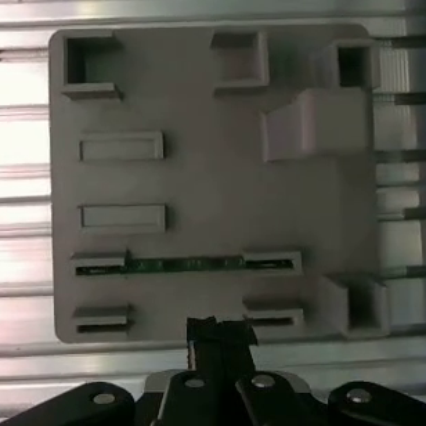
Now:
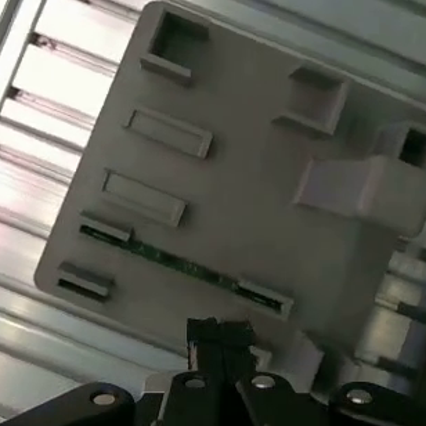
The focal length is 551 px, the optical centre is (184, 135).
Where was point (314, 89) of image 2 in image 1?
[239, 49]
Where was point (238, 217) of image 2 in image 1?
[220, 197]
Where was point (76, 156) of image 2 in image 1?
[47, 206]
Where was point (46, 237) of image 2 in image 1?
[50, 292]
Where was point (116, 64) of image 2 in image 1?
[47, 105]
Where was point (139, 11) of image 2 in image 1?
[46, 48]
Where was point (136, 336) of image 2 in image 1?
[174, 347]
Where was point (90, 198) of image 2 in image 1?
[75, 239]
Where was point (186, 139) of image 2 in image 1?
[139, 147]
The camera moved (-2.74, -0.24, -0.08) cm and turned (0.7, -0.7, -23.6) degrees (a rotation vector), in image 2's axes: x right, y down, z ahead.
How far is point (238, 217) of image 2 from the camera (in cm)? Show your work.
Same point in image 1: (220, 197)
Lens distortion: small
With the camera's turn undone = (220, 197) rotated by (-0.7, 0.7, 23.6) degrees = (197, 214)
Shift in x = 197 - 238 = -41 px
Pixels from centre = 197 - 184 = 13 px
Depth = (focal length * move right - pixels from centre * move ahead) / shift = (551 * (-2.74) - 13 * (-0.08)) / (-41) = (-1509.74 - (-1.04)) / (-41) = -1508.7 / (-41) = 36.8 cm
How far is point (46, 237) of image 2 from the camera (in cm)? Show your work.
Same point in image 1: (50, 292)
Lens distortion: small
With the camera's turn undone = (50, 292) rotated by (-0.7, 0.7, 23.6) degrees = (4, 233)
Shift in x = 4 - 46 = -42 px
Pixels from centre = 4 - 184 = -180 px
Depth = (focal length * move right - pixels from centre * move ahead) / shift = (551 * (-2.74) - (-180) * (-0.08)) / (-42) = (-1509.74 - 14.4) / (-42) = -1524.14 / (-42) = 36.3 cm
